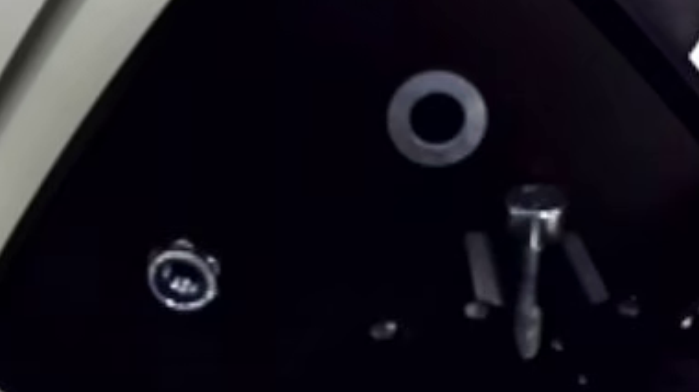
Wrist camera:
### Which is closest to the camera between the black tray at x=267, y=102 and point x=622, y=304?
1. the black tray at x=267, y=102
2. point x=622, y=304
2. point x=622, y=304

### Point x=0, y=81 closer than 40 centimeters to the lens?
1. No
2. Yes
2. Yes

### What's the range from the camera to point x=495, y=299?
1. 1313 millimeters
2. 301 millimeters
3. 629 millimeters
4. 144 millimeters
4. 144 millimeters

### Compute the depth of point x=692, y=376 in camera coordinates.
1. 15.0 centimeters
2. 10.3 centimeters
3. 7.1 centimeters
2. 10.3 centimeters

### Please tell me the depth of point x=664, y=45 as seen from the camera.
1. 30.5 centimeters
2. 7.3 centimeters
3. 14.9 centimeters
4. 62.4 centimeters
3. 14.9 centimeters

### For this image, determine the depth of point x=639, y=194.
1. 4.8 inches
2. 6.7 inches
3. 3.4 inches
2. 6.7 inches

